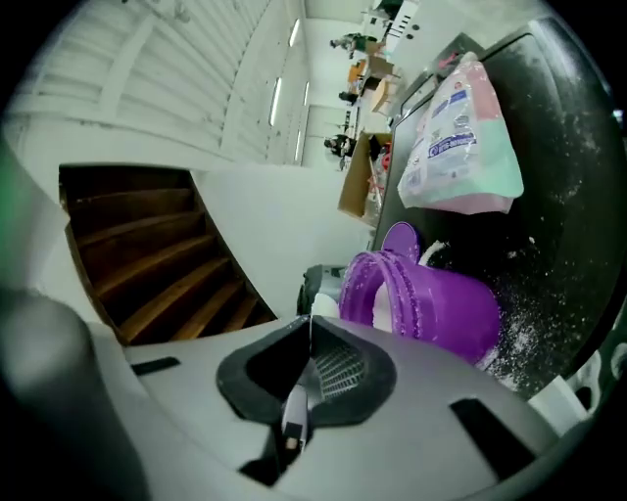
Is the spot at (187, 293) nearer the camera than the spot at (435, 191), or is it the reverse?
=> The spot at (435, 191).
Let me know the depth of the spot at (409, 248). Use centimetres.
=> 29.6cm.
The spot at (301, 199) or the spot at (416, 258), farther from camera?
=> The spot at (301, 199).
